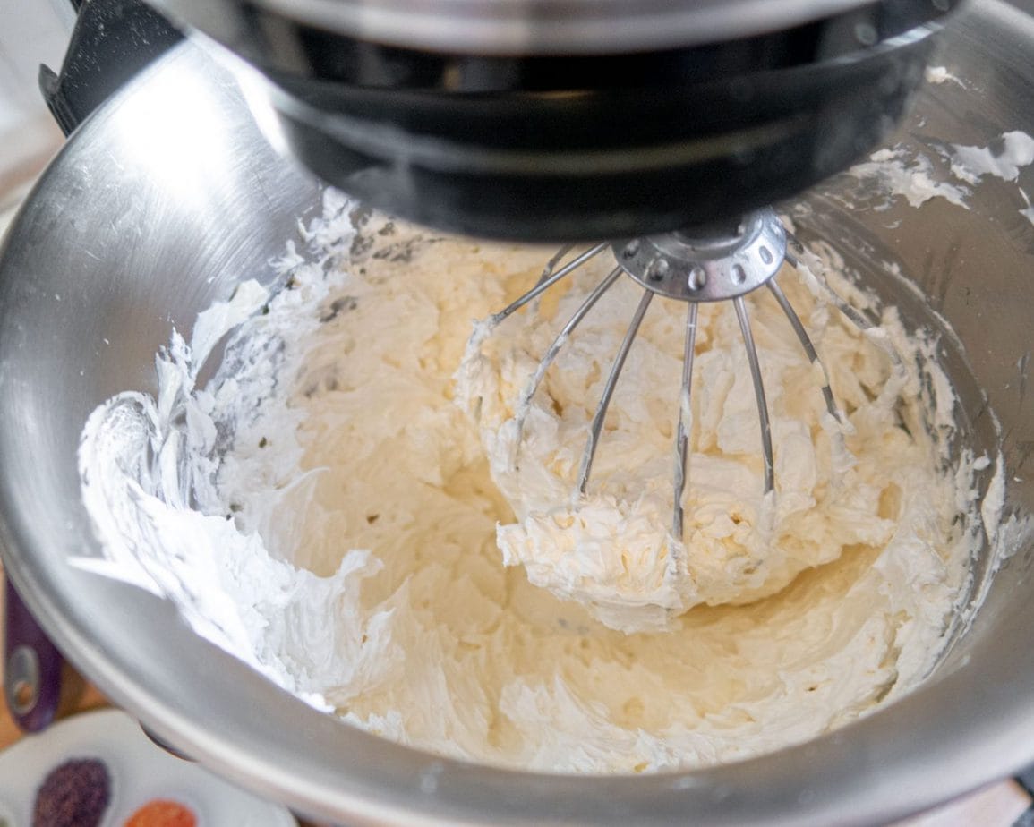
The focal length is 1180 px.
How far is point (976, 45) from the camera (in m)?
0.321
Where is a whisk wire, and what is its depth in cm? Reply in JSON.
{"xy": [684, 418], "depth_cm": 31.7}
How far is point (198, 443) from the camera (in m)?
0.342
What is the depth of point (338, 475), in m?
0.379
